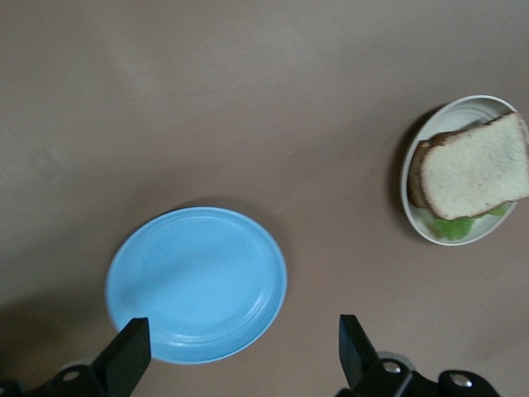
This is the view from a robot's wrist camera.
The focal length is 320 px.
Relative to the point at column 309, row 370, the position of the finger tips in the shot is higher.
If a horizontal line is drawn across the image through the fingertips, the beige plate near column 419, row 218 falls above it.
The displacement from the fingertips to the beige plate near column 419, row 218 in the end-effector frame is 216 mm to the right, 16 mm up and 271 mm forward.
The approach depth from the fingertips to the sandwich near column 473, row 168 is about 235 mm.
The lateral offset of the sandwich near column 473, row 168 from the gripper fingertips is 263 mm to the right.
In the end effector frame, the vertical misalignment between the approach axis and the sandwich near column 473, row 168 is 83 mm up.
